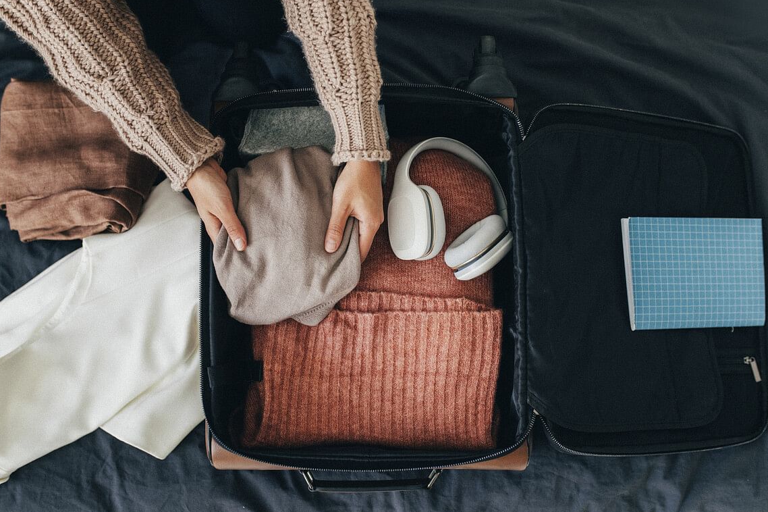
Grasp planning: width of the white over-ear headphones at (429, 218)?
6.8 in
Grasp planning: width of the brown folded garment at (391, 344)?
10.4 in
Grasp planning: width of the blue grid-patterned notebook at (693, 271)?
5.7 in
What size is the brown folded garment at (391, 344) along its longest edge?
16.6 in
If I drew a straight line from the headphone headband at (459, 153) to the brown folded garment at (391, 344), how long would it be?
11.1 in
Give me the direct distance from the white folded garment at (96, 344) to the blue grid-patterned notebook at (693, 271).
32.1 in
